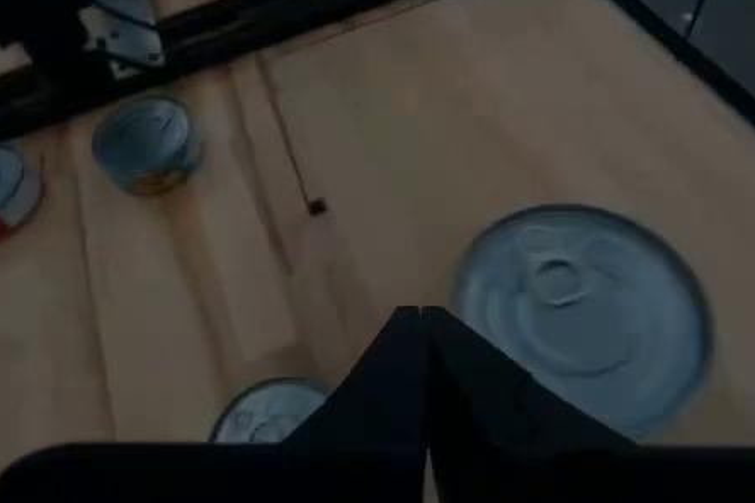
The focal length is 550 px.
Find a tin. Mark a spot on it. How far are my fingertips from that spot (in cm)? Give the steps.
Where the fingertips would meet: pixel (419, 328), depth ≈ 10.9 cm
Tin: pixel (147, 145), depth ≈ 45.4 cm
Ahead = object depth − fingertip depth = 45.4 − 10.9 = 34.5 cm
Right of the fingertips ≈ -19.1 cm
Down from the fingertips ≈ -9.3 cm
Total distance = √(ahead² + right² + down²) = √(34.5² + (-19.1)² + (-9.3)²) = 40.5 cm
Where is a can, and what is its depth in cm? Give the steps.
Pixel: (577, 291)
Edges: (495, 224), (697, 391)
Size in the image = √((697 − 495)² + (391 − 224)²) = 262 px
Real size ≈ 8.6 cm
Distance from the camera = focal length × real size ÷ size in the image = 550 × 8.6 ÷ 262 = 18.1 cm
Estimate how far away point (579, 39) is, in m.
0.303
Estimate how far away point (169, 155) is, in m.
0.446
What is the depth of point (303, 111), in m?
0.291
